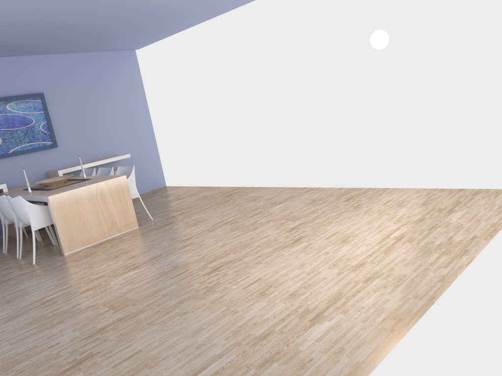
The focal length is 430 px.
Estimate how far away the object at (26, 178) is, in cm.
567.4
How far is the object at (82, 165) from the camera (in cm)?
618.8
